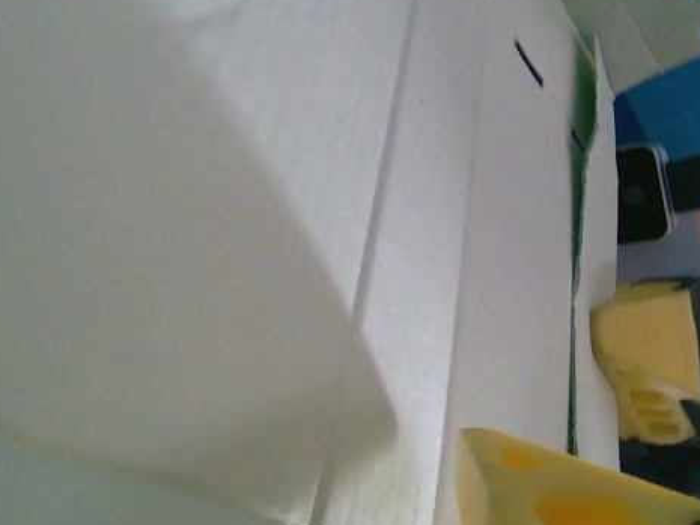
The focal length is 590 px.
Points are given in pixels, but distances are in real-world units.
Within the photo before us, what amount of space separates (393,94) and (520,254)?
5.9 cm

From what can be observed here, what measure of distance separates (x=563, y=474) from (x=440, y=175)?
2.84 inches

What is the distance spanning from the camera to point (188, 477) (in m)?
0.07

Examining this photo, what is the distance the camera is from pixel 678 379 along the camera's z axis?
0.564ft

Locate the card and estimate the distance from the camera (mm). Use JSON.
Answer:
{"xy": [194, 184], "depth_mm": 78}

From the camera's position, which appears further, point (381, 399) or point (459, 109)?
point (459, 109)

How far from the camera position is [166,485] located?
0.07 m

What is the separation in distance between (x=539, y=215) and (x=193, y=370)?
0.404ft

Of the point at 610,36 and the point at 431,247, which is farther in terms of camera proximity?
the point at 610,36

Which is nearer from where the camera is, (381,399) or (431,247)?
(381,399)

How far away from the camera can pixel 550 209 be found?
0.17 metres

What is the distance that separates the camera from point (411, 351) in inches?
4.28

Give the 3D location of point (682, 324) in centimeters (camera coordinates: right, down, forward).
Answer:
(10.2, 1.9, 17.5)

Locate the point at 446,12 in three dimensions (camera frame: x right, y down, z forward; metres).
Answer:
(0.024, -0.063, 0.144)

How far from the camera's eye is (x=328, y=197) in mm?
98

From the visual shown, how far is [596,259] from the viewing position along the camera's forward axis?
19.3 cm

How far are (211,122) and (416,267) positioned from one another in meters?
0.05

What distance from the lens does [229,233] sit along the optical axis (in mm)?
81
